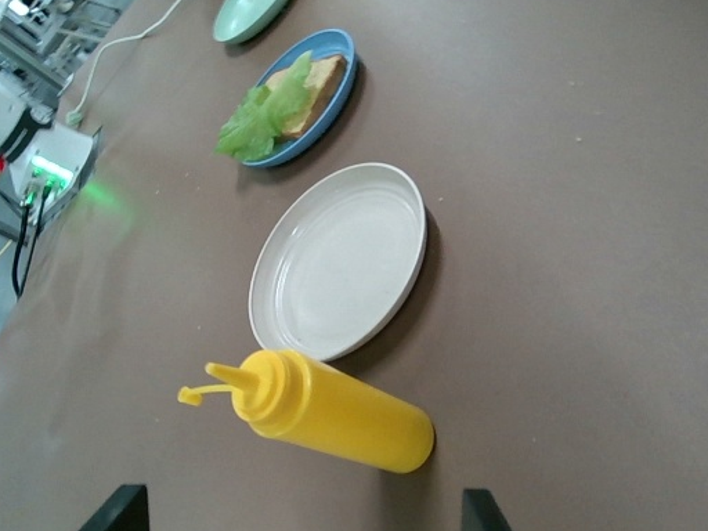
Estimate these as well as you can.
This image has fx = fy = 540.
displacement to the yellow plastic squeeze bottle @ (296, 400), fingertip origin, gripper axes Left: 12 millimetres, up: 1 millimetre, forward: 102 millimetres
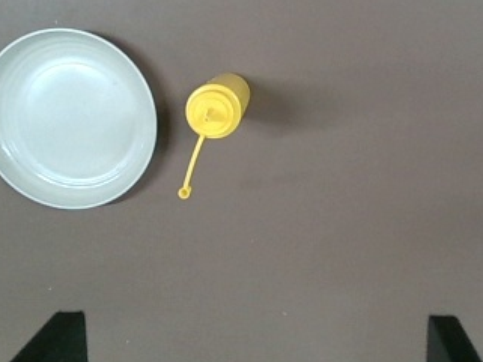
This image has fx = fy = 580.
displacement to the yellow plastic squeeze bottle @ (217, 105), fingertip origin, gripper axes Left: 55 millimetres, up: 31 millimetres, forward: 332 millimetres
